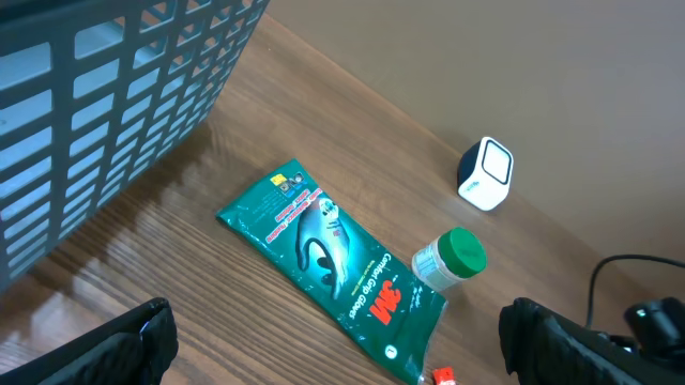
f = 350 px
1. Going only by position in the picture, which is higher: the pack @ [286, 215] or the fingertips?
the pack @ [286, 215]
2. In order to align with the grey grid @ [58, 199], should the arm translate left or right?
left
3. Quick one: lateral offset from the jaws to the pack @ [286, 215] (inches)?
left 2.7 inches
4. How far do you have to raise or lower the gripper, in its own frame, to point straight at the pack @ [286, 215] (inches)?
down 5.3 inches
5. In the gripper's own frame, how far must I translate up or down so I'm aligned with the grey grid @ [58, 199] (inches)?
down 1.3 inches
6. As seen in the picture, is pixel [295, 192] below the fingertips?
no
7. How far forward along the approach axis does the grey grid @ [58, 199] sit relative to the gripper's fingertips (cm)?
13.4 centimetres
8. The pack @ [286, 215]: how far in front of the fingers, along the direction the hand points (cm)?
28.9 centimetres
